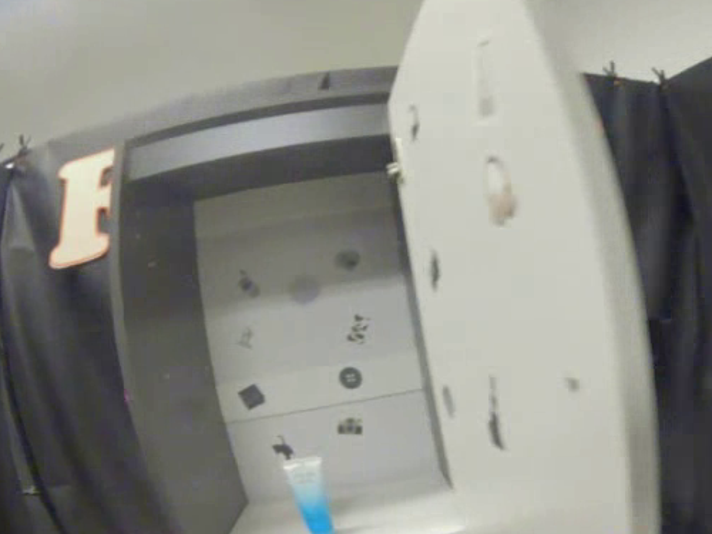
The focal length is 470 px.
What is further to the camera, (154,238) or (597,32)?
(597,32)

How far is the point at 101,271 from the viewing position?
960mm

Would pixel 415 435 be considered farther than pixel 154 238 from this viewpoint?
Yes

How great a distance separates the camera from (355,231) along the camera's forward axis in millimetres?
856

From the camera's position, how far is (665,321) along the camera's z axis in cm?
93.6

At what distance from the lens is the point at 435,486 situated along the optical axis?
637 millimetres

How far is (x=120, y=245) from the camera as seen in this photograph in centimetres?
51.5

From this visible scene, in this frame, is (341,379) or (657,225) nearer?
(341,379)

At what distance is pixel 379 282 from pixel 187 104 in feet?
2.319

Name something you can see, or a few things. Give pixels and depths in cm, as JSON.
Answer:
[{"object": "grey cabinet", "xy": [158, 313], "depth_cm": 59.9}]

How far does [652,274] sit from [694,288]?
0.140 metres

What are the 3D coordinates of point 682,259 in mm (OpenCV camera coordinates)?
(799, -64, 968)

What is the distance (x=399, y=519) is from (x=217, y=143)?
1.980ft

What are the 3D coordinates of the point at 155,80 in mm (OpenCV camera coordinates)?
(-560, -595, 1072)

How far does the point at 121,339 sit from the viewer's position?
0.484 m

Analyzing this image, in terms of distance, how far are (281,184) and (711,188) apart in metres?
0.983

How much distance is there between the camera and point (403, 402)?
30.07 inches

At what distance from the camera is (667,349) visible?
92.4 cm
